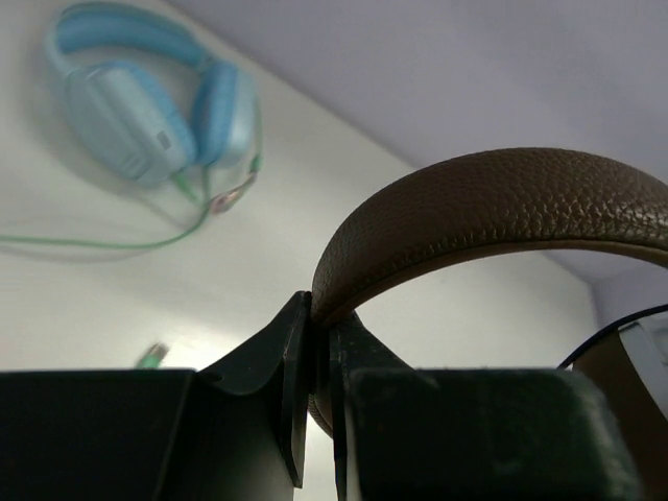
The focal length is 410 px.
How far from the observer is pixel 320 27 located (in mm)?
512

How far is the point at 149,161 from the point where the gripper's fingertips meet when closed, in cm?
27.4

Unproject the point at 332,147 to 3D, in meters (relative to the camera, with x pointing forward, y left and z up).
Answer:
(0.585, 0.007, 0.156)

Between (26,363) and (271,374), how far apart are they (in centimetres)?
31.6

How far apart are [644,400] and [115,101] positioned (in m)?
0.385

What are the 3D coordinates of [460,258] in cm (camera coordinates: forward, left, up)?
(8.9, -2.7, 0.0)

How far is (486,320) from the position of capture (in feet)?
2.068

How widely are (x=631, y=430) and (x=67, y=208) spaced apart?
415 millimetres

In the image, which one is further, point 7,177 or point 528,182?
point 7,177

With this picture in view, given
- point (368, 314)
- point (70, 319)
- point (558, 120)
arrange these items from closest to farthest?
point (70, 319), point (368, 314), point (558, 120)

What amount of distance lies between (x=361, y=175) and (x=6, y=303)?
436 mm

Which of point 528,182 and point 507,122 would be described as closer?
point 528,182

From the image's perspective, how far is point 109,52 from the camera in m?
0.413

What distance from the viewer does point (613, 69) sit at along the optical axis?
50.3 cm

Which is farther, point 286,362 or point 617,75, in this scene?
point 617,75

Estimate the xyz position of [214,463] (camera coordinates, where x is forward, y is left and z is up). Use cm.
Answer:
(4.7, 1.4, -2.4)

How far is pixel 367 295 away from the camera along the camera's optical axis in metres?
0.103

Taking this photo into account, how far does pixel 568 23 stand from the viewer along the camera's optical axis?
467mm

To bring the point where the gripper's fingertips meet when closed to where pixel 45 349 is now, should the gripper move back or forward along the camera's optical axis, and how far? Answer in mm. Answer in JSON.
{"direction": "forward", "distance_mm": 157}

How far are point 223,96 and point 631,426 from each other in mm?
387

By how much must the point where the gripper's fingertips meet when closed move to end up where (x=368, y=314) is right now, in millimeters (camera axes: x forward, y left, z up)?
(353, -45, -55)

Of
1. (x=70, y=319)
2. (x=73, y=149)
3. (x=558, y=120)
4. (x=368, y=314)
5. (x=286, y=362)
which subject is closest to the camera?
(x=286, y=362)

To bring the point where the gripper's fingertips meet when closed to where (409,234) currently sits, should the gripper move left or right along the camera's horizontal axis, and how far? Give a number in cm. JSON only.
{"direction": "right", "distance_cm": 2.2}

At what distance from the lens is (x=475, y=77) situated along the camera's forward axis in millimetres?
537

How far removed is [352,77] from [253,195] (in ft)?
0.758

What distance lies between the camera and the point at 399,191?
102 mm

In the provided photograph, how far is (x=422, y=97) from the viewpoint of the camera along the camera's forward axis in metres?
0.573
